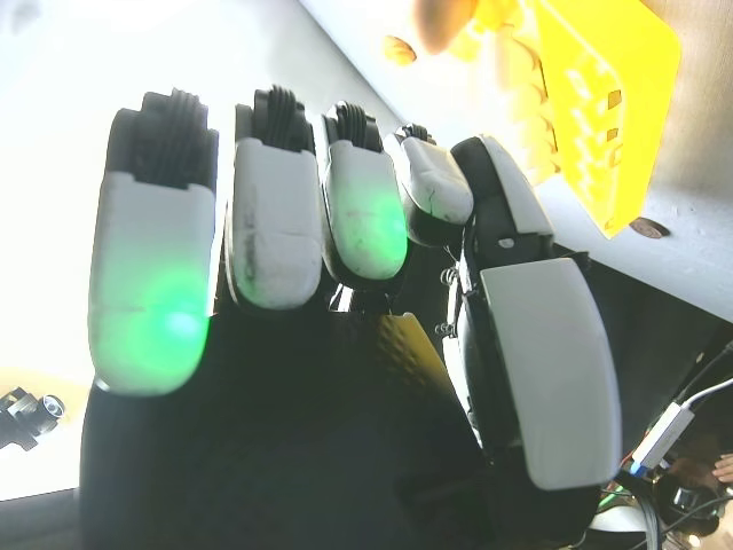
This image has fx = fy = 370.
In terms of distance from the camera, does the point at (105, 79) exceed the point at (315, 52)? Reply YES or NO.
NO.
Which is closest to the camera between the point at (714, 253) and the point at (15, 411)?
The point at (15, 411).
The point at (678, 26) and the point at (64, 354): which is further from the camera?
The point at (64, 354).
